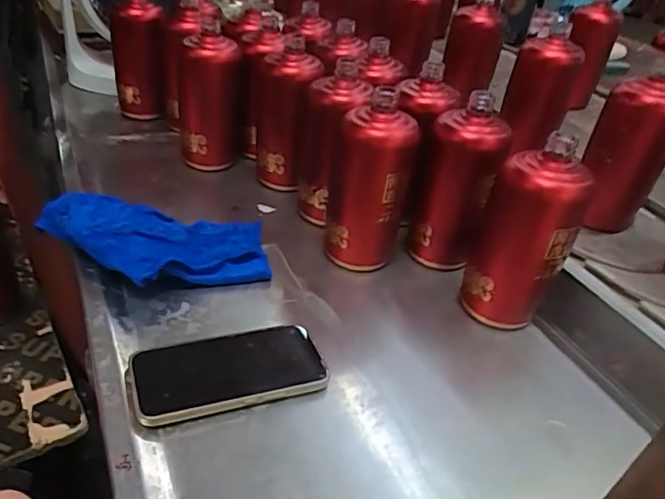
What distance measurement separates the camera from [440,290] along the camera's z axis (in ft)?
1.924

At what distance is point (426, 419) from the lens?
44.2cm

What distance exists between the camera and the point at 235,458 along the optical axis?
1.278ft

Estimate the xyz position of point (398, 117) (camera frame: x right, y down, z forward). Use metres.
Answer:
(0.062, -0.125, 0.520)

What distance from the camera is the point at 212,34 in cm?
61.6

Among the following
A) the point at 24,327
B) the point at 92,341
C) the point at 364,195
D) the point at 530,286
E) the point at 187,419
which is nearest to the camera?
the point at 187,419

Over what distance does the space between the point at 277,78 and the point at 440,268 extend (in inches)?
11.33

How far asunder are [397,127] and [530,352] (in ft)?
0.832

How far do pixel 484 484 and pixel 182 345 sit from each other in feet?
0.873

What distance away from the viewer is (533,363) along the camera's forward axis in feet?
1.722

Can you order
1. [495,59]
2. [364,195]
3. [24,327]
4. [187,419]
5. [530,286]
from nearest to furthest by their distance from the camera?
1. [187,419]
2. [530,286]
3. [364,195]
4. [24,327]
5. [495,59]

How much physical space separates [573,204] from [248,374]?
0.305m

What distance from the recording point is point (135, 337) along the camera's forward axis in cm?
46.4

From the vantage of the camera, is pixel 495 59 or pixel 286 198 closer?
pixel 286 198

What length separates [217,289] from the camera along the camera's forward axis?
532 millimetres

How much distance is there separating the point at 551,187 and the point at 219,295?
318 millimetres

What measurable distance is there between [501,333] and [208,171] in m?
0.421

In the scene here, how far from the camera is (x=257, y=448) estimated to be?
1.306 ft

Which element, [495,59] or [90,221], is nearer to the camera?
[90,221]

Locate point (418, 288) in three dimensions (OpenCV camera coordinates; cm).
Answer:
(9.3, 4.3, 59.0)

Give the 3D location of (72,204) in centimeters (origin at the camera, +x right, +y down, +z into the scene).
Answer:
(-26.7, -4.6, 54.1)

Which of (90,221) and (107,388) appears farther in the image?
(90,221)

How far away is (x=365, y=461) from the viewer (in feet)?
1.316
